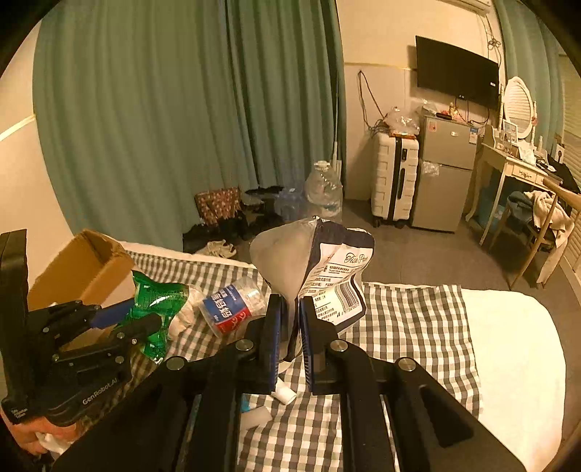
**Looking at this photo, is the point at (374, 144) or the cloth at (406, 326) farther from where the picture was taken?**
point at (374, 144)

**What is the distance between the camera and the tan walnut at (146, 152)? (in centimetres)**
Not visible.

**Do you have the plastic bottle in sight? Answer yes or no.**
Yes.

